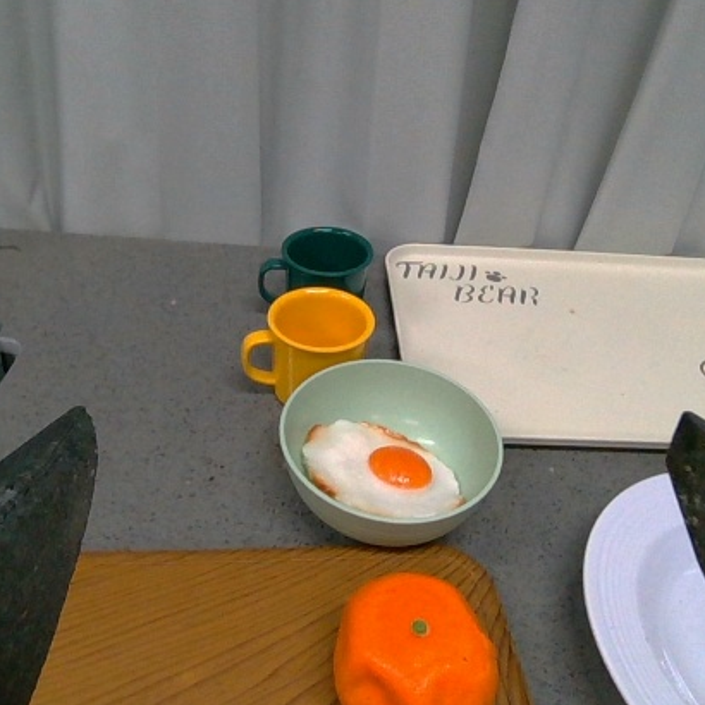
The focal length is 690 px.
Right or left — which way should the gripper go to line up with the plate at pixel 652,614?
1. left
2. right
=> 2.
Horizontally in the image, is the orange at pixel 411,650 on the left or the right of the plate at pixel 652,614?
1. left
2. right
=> 1.
